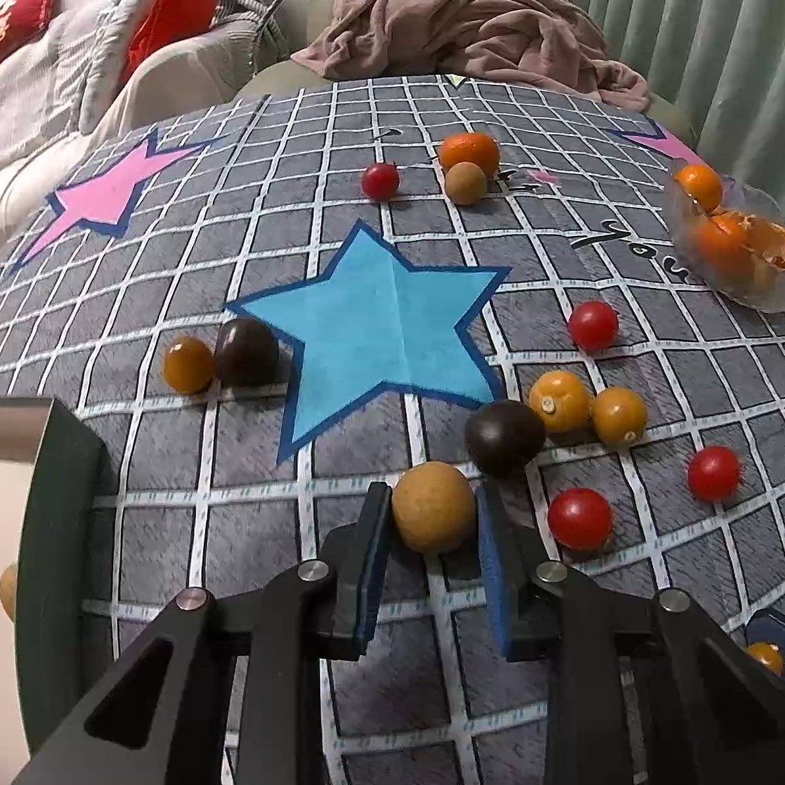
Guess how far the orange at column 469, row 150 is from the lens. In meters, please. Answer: 0.216
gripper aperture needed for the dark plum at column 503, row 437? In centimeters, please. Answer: 2.5
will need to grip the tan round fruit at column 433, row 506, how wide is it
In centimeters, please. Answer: 2.3
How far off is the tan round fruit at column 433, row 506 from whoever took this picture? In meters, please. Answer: 0.106
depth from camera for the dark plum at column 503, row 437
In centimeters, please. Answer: 12.4
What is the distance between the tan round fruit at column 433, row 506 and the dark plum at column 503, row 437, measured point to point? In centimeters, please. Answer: 3.3
